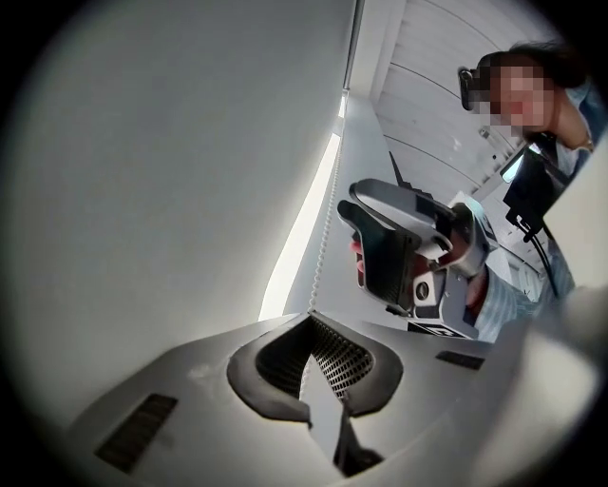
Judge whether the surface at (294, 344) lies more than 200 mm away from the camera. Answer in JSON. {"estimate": false}
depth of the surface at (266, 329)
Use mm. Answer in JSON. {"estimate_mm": 77}
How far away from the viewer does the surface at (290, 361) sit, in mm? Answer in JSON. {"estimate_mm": 76}
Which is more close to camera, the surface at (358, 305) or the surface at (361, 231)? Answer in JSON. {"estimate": "surface at (361, 231)"}
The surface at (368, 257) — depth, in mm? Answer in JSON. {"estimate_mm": 139}
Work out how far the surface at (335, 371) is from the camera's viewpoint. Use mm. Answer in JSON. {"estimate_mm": 75}
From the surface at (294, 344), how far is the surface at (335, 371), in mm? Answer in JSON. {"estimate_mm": 33}
